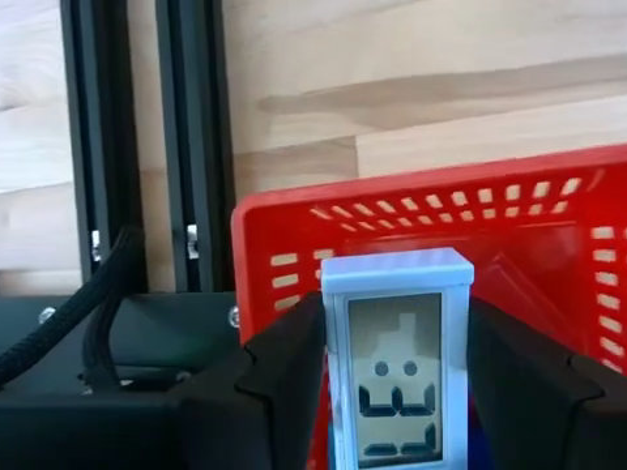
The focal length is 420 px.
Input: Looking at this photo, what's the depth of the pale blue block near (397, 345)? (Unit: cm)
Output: about 9.8 cm
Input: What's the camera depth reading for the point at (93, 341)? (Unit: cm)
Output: about 16.3 cm
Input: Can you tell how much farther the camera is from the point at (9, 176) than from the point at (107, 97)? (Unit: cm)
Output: about 5.2 cm
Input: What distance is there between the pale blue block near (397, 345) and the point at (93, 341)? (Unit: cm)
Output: about 12.1 cm
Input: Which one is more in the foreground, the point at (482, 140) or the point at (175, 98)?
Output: the point at (482, 140)
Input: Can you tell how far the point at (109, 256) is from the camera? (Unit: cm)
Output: about 19.6 cm
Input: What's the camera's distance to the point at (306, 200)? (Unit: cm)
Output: about 11.8 cm
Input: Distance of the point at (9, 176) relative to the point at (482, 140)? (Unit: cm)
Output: about 25.6 cm
